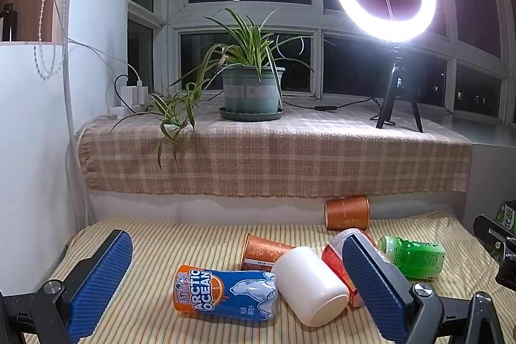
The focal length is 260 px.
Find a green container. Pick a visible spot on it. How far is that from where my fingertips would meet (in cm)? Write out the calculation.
Where the fingertips would meet: pixel (234, 228), depth ≈ 13.1 cm
Green container: pixel (246, 94), depth ≈ 53.1 cm
Ahead = object depth − fingertip depth = 53.1 − 13.1 = 40.0 cm
Right of the fingertips ≈ 2.5 cm
Down from the fingertips ≈ -17.6 cm
Straight-line distance = √(ahead² + right² + down²) = √(40.0² + 2.5² + (-17.6)²) = 43.8 cm
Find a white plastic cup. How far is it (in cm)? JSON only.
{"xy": [313, 291], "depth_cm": 26.0}
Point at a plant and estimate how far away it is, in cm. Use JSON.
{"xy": [253, 47], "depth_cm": 50.6}
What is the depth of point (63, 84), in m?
0.433
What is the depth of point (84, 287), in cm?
6.8
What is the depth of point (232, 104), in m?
0.554
